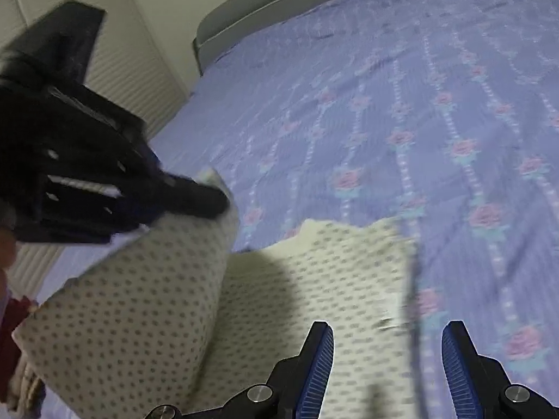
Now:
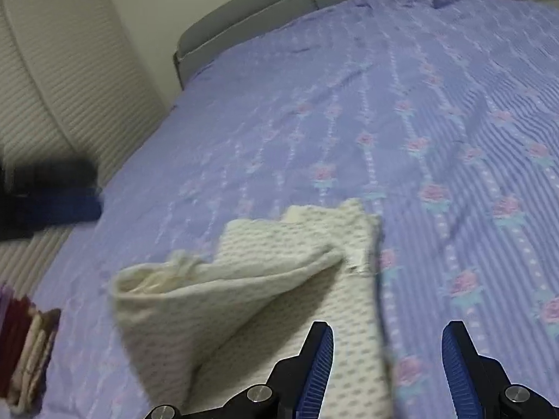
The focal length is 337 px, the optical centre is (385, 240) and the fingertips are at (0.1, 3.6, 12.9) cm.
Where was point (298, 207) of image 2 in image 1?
[315, 222]
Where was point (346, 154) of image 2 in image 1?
[376, 156]
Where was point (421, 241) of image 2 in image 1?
[470, 280]
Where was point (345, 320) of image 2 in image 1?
[375, 374]
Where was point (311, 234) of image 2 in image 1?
[329, 259]
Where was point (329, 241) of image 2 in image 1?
[352, 272]
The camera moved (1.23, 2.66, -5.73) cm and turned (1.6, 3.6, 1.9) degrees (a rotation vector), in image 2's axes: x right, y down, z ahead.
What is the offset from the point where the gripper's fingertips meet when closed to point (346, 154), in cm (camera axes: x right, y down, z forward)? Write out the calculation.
Match in image 1: (376, 156)
Lens distortion: too large to triangulate
Depth by eye ≈ 35.7 cm
Right of the camera ≈ -4.2 cm
Down from the camera ≈ -9.4 cm
From the fingertips = (right, down, depth) - fingertips = (-4.2, -9.4, 35.7) - (0.1, 3.6, 12.9) = (-4.3, -13.0, 22.8) cm
Would the fingertips close on that exact spot? no
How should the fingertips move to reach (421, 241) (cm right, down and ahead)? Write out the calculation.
Match in image 1: (470, 280)
Lens distortion: small
Without the rotation = (470, 280) rotated by (-1.6, -3.6, -1.9) degrees = (449, 286)
Disparity in y = 286 - 241 = 45 px
Pixels from centre = 286 - 240 = 46 px
Depth = (focal length × move down - pixels from centre × move ahead) / disparity = (337 × 2.66 - 46 × (-5.73)) / 45 = (896.42 - (-263.58)) / 45 = 1160 / 45 = 25.8 cm
Right of the camera = (x - centre x) × depth / focal length = (421 - 385) × 25.8 / 337 = 2.8 cm
Down from the camera = (y - centre y) × depth / focal length = (241 - 240) × 25.8 / 337 = 0.1 cm
From the fingertips = (right, down, depth) - fingertips = (2.8, 0.1, 25.8) - (0.1, 3.6, 12.9) = (2.7, -3.5, 12.9) cm
Would the fingertips close on that exact spot? no
